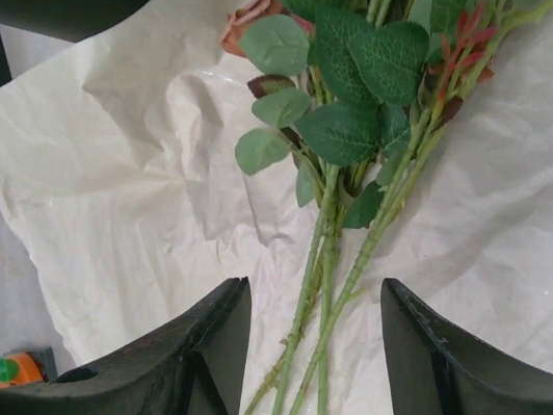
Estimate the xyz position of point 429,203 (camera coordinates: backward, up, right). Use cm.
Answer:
(-22.8, 0.2, 8.1)

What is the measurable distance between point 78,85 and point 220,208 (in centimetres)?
11.7

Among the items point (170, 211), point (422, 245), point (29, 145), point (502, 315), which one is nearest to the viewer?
point (502, 315)

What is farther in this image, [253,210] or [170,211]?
[170,211]

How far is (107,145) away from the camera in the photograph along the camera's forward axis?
0.33 meters

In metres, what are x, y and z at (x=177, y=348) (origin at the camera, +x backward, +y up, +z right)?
(-0.088, -0.027, -0.019)

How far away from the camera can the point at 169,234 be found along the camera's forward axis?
345 millimetres

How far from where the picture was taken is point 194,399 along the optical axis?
0.09 meters

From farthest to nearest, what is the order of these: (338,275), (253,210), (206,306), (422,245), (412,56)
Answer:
1. (253,210)
2. (338,275)
3. (422,245)
4. (412,56)
5. (206,306)

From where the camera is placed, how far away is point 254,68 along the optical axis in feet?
0.99

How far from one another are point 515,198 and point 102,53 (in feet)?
0.80

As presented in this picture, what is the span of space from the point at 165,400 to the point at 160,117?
280 millimetres

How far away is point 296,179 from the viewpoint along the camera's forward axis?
0.29 metres

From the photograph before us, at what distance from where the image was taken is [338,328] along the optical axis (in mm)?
271

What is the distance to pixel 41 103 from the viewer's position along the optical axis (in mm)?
332

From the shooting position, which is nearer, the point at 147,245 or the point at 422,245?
the point at 422,245

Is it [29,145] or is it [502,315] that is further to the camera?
[29,145]

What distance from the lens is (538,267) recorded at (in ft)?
0.64

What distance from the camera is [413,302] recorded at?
113 millimetres

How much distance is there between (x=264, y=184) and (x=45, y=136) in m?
0.18

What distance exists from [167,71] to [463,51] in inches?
7.80

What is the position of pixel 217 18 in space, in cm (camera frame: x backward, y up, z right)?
(-29.3, 12.0, -3.6)

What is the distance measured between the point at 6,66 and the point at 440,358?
617 millimetres
